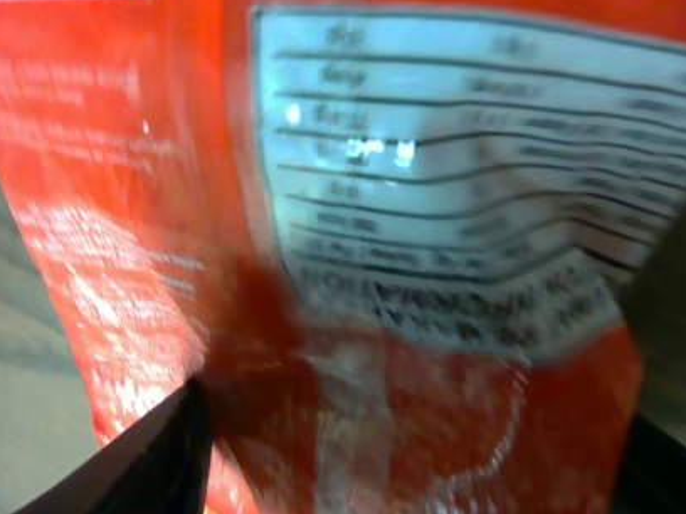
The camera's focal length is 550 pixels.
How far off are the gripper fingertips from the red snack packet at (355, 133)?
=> The red snack packet at (355, 133) lies roughly 5.3 cm from the fingertips.
